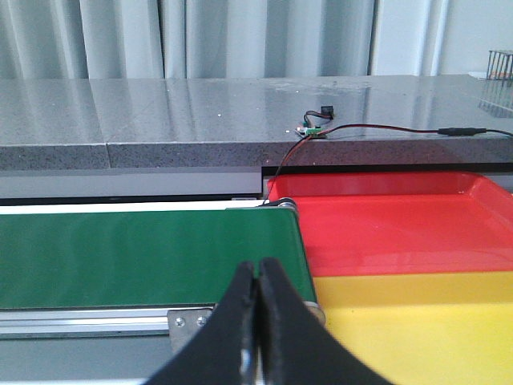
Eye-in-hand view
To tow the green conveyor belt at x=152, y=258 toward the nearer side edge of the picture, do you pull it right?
No

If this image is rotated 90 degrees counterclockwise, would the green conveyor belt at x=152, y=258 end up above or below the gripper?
Below

